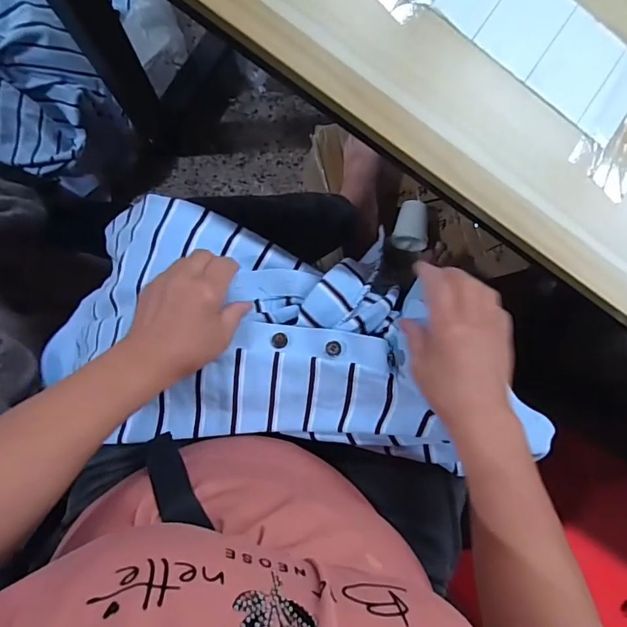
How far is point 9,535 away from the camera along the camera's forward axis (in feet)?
0.872

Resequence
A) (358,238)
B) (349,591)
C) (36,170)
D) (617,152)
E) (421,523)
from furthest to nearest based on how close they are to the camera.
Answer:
(36,170), (358,238), (421,523), (617,152), (349,591)

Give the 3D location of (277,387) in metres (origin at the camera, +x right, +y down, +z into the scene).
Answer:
(-0.032, 0.065, 0.403)

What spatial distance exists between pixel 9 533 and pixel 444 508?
1.110ft

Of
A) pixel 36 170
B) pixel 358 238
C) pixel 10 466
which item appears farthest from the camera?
pixel 36 170

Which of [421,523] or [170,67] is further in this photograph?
[170,67]

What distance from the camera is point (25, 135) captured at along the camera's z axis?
77.8cm

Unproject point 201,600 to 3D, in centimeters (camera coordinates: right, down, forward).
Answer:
(-4.7, 12.1, 19.2)

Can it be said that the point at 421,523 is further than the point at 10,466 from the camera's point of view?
Yes

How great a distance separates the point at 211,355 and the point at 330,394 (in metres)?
0.110

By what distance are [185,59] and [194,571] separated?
94.1cm

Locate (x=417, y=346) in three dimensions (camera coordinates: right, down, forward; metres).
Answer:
(0.082, 0.026, 0.361)

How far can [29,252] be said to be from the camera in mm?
761

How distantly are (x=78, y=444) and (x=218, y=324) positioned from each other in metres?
0.128

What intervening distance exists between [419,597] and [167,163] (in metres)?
0.952

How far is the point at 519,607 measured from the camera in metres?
0.293

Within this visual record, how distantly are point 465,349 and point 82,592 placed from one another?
0.847 ft

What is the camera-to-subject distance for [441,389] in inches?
13.16

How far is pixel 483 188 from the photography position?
1.111 ft

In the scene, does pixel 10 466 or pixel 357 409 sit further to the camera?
pixel 357 409

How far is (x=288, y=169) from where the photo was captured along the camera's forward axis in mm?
1009

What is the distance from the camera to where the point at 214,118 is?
0.975m

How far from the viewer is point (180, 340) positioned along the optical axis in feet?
1.124
